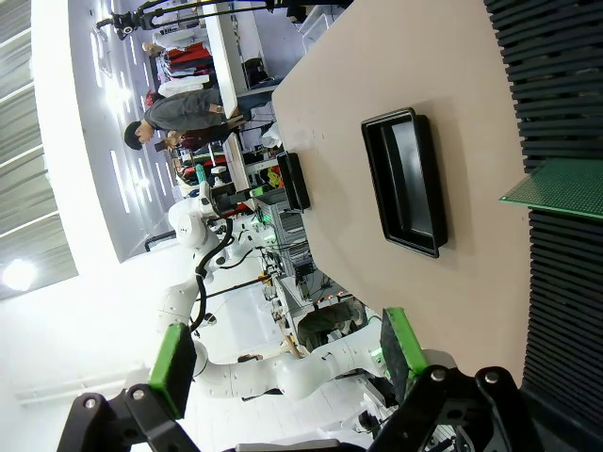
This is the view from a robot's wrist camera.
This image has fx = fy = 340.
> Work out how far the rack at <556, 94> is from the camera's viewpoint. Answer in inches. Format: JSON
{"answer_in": 7.5}
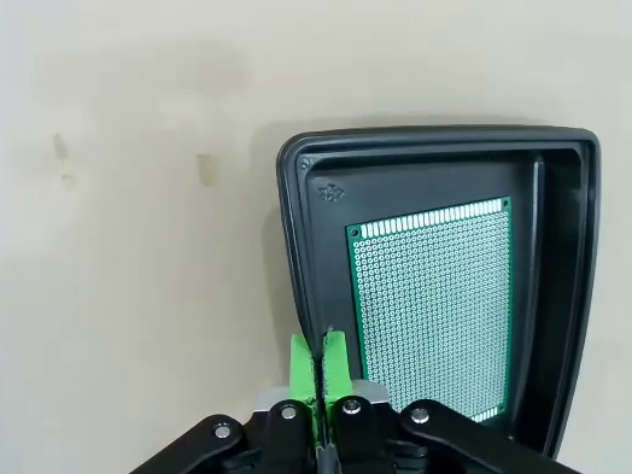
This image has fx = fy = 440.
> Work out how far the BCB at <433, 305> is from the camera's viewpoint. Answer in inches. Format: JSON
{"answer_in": 6.6}
